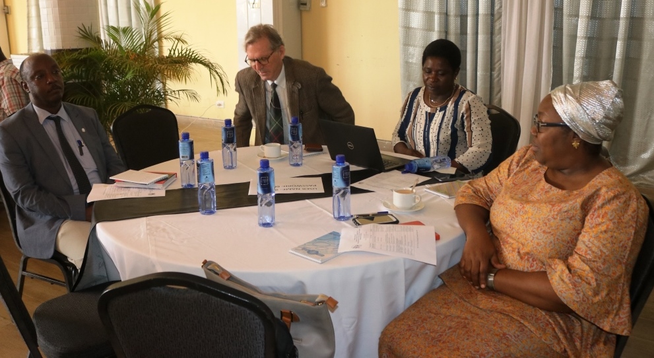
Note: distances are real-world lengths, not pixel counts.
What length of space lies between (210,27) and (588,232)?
6.34 m

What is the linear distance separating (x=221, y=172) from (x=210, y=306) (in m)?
1.51

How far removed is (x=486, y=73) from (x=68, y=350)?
400 centimetres

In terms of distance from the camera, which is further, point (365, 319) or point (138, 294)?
point (365, 319)

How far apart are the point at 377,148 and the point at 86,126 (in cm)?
153

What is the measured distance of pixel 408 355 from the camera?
1606 millimetres

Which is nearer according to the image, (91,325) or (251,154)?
(91,325)

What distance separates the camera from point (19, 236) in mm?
2629

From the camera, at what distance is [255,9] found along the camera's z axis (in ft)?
20.1

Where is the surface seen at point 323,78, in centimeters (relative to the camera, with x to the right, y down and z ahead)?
(-2, -61, 348)

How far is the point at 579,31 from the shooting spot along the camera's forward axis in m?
4.34

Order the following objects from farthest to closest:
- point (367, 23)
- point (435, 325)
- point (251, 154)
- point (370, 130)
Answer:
point (367, 23) → point (251, 154) → point (370, 130) → point (435, 325)

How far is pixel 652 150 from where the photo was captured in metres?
4.37

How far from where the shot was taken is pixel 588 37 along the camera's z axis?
14.3 ft

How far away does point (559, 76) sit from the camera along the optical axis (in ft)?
15.2

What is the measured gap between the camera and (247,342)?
122cm

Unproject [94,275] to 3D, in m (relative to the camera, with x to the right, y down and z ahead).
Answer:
(-0.88, 0.36, 2.17)

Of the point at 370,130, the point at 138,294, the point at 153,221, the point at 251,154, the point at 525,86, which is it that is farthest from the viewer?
the point at 525,86

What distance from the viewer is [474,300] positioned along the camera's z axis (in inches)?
68.7

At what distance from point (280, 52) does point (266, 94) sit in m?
0.28

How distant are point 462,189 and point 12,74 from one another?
3.45 metres

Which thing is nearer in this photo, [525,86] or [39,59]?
[39,59]

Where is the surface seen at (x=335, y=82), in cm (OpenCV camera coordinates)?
(9, -104, 618)
